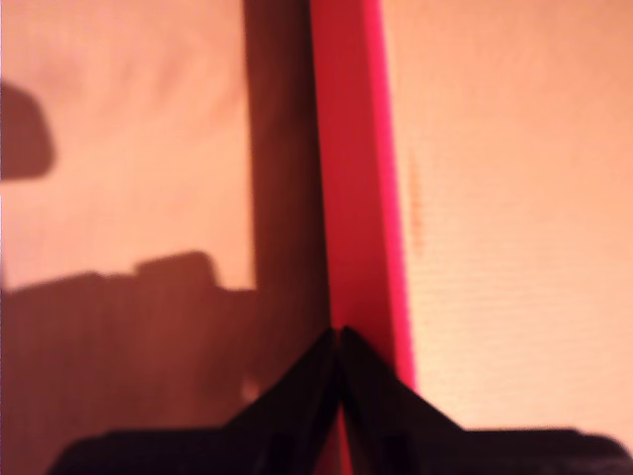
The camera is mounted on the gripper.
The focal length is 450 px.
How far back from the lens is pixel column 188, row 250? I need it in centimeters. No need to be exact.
16 cm

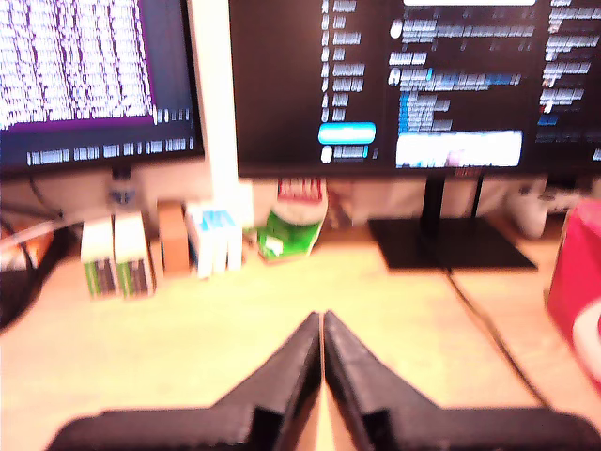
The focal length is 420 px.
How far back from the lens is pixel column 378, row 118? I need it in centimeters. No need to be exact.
49 cm

